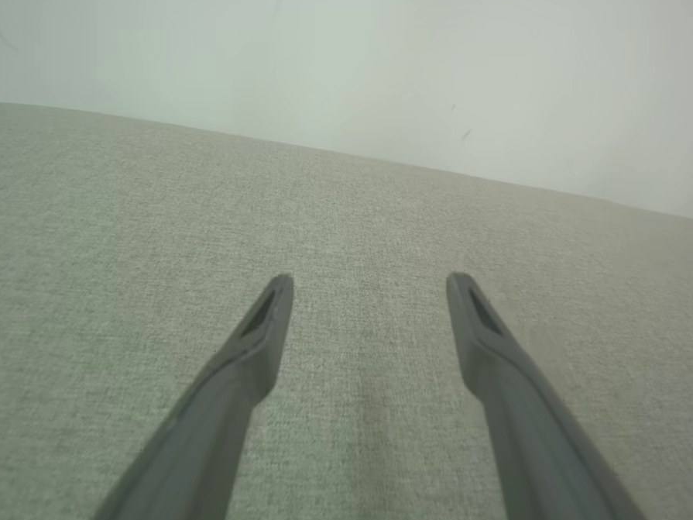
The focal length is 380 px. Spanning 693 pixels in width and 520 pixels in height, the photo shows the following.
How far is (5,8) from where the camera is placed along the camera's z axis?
1.415 feet

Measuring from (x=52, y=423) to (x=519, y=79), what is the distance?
0.59 meters

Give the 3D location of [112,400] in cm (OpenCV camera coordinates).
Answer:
(-8.3, 5.0, 13.4)

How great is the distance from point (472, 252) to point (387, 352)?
111 mm

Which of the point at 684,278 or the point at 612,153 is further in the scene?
the point at 612,153

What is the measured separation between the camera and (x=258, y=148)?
12.87 inches

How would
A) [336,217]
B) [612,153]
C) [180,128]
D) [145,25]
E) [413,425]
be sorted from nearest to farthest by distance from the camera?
[413,425] → [336,217] → [180,128] → [145,25] → [612,153]

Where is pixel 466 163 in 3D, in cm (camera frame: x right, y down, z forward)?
(18.6, -15.0, 57.0)

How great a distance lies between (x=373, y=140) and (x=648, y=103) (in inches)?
16.24

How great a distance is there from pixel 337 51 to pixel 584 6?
0.32 m

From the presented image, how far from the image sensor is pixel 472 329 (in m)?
0.08

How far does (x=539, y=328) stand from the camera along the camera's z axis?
198 millimetres

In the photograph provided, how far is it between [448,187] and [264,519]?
298 millimetres

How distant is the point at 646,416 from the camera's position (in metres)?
0.17

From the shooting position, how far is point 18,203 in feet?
0.69

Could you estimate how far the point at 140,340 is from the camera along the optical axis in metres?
0.15

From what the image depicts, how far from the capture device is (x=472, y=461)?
0.450 ft

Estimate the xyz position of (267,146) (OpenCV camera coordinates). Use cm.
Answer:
(-6.8, -9.9, 33.4)

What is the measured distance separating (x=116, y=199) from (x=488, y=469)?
0.24 meters

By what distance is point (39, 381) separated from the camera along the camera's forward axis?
0.440 feet

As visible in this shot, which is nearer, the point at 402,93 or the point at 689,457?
the point at 689,457

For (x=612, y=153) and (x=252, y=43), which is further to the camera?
(x=612, y=153)

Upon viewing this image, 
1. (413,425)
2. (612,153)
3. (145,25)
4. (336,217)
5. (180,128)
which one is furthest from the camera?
(612,153)
